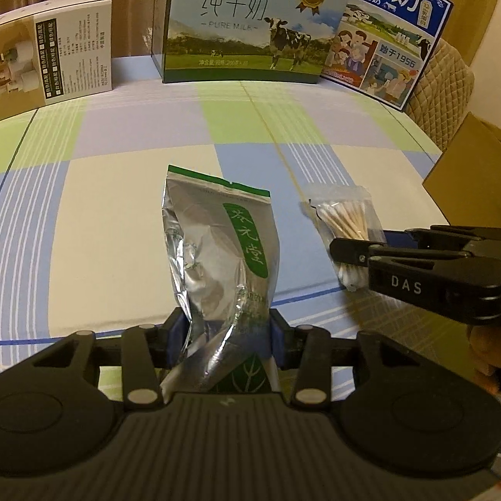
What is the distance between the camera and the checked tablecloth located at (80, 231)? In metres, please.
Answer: 0.201
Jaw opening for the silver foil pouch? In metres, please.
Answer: 0.056
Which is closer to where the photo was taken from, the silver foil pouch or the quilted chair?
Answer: silver foil pouch
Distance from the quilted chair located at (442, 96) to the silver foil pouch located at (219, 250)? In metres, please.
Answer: 0.861
